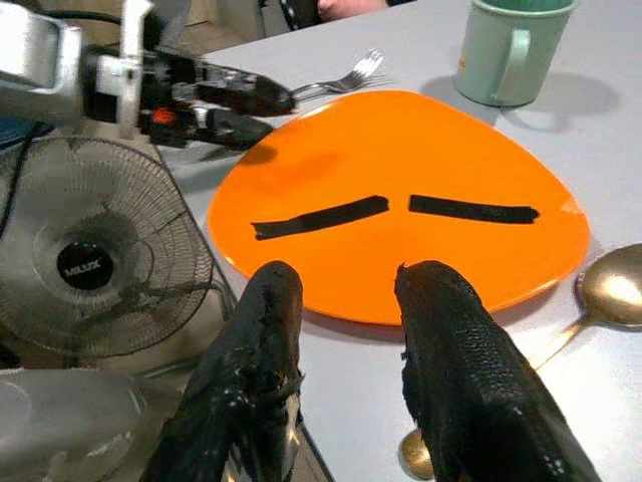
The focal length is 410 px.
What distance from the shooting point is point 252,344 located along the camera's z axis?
0.221 feet

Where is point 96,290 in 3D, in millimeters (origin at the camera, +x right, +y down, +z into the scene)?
(-431, 101, 781)

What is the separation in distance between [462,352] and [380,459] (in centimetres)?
14.0

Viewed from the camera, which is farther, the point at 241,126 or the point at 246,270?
the point at 241,126

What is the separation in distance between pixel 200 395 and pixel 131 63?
9.59 inches

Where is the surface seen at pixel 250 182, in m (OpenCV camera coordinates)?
(-0.051, -0.040, 0.293)

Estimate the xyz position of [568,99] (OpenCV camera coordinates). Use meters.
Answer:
(0.230, -0.128, 0.375)

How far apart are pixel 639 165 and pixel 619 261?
12.7cm

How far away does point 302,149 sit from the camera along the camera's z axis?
0.320 metres

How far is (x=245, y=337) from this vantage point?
0.226ft

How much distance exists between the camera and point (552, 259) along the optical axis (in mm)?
230

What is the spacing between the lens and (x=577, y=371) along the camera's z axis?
7.89 inches

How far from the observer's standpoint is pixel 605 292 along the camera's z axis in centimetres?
21.6

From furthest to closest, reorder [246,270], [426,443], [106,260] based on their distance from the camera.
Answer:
[106,260], [246,270], [426,443]

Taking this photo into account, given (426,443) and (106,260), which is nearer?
(426,443)

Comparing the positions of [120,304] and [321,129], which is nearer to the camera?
[321,129]

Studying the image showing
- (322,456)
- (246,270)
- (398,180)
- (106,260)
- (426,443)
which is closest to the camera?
(426,443)

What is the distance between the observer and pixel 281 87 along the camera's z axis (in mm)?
285

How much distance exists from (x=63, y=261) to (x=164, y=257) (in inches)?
6.82

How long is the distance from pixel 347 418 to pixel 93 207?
0.727m

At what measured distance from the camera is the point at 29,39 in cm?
21.9

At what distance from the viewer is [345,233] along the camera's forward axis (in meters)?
0.263

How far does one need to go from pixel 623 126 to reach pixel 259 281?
0.387 m
